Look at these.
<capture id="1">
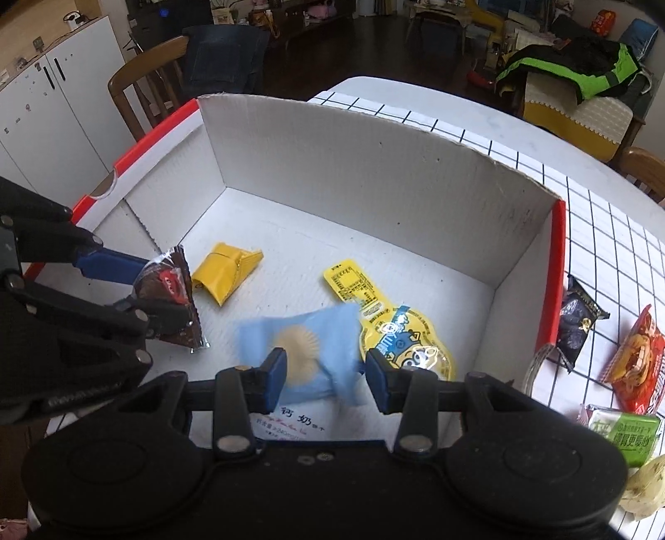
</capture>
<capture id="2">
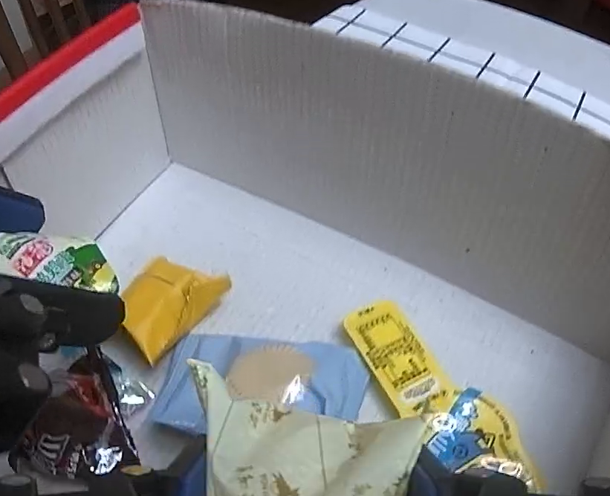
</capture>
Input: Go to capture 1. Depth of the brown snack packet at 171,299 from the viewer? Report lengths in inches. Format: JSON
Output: {"result_in": 6.2}
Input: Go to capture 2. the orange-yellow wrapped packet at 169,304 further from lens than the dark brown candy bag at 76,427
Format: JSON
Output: {"result": true}
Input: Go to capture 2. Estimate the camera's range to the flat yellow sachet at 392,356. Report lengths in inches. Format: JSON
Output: {"result_in": 8.9}
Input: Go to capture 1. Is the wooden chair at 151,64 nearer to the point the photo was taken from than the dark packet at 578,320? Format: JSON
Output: {"result": false}
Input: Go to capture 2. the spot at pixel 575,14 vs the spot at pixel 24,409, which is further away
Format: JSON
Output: {"result": "spot at pixel 575,14"}
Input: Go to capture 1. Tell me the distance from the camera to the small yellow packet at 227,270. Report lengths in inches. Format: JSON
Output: {"result_in": 8.6}
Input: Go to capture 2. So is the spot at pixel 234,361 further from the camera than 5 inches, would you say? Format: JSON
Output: {"result": true}
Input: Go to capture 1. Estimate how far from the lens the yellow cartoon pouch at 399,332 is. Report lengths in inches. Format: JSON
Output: {"result_in": 7.9}
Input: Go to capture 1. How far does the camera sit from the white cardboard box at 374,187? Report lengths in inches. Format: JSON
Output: {"result_in": 8.2}
